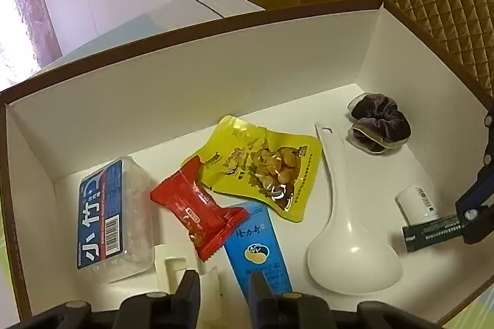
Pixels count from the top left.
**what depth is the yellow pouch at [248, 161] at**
30.7 centimeters

